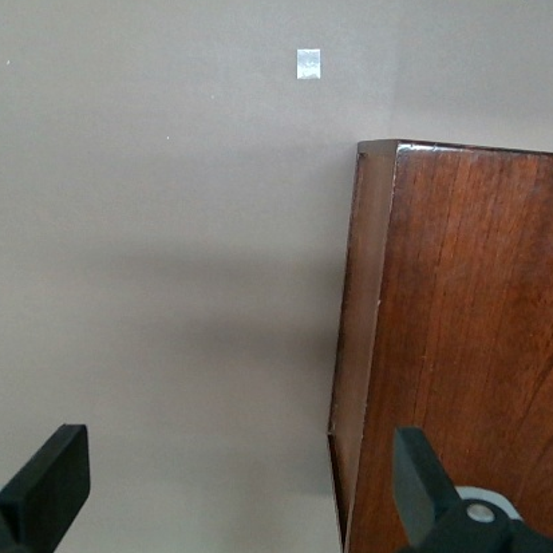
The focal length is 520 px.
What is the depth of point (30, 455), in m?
0.618
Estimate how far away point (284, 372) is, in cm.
59.5
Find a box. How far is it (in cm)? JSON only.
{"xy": [526, 350], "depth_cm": 36.9}
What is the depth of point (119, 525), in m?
0.634
